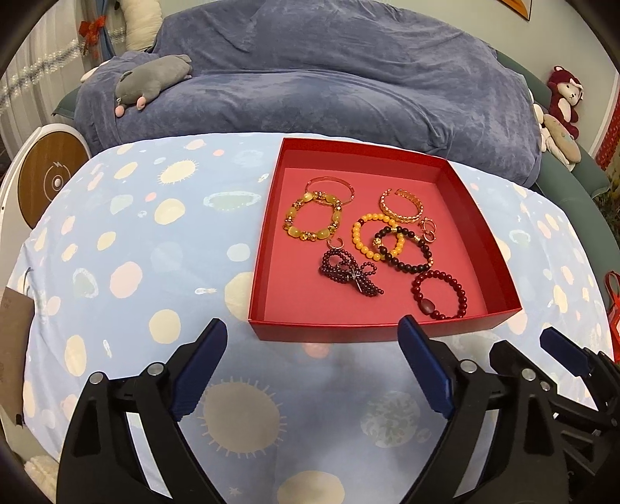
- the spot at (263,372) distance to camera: 7 inches.
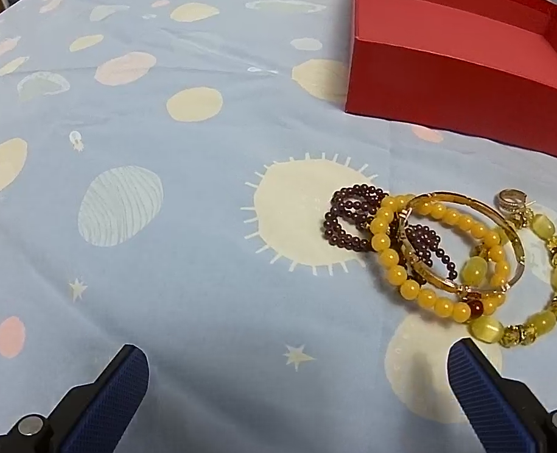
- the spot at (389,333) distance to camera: 5 inches.
